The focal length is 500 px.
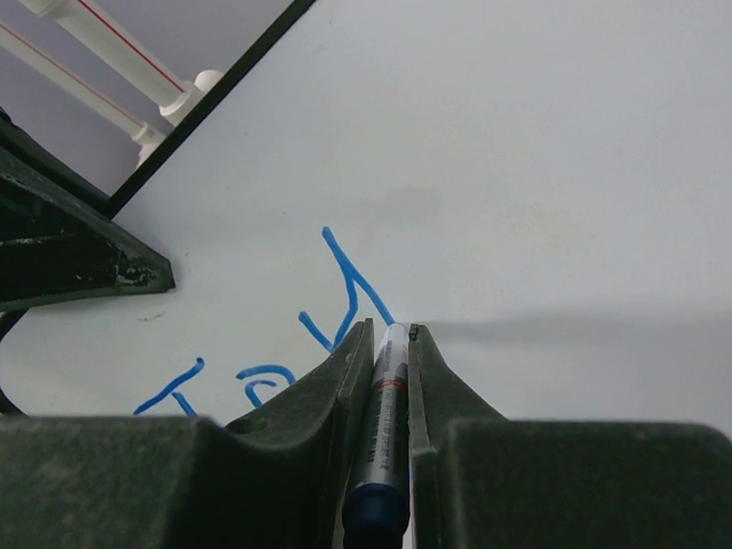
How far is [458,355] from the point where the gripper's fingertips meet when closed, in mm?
58

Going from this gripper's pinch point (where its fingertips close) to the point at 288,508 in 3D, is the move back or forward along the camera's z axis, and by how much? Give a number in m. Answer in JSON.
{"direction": "back", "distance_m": 0.094}

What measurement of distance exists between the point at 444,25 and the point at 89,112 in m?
0.74

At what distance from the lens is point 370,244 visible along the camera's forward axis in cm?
19.4

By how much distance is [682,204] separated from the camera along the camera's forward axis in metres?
0.18

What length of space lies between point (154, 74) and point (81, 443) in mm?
381

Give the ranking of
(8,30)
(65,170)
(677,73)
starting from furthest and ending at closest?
(8,30) > (65,170) > (677,73)

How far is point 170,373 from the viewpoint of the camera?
0.679 ft

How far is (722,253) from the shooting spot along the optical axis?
18.5 cm

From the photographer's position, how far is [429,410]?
8.4 centimetres

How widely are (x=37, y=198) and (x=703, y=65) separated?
246mm

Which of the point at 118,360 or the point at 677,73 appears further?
the point at 118,360

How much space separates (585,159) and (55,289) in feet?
0.67

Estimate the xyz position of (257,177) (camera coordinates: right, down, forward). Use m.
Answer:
(-0.041, -0.037, 0.193)

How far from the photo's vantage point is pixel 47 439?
3.6 centimetres

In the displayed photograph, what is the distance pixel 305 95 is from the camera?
0.19m

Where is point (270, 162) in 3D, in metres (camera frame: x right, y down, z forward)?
(-0.036, -0.042, 0.192)

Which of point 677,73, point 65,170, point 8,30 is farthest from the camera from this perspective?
point 8,30

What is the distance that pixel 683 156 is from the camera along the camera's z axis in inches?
7.12

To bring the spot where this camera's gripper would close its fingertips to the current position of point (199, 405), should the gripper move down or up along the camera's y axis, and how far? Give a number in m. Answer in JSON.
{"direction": "down", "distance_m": 0.035}

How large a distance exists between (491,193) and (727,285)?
104mm

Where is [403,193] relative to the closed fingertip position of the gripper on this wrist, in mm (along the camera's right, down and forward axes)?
(6, -49, 41)

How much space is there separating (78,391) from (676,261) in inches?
9.72

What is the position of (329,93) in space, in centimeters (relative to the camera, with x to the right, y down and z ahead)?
(-1.3, -6.8, 18.7)

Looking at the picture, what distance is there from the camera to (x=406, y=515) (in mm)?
72

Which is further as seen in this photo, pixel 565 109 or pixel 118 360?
pixel 118 360
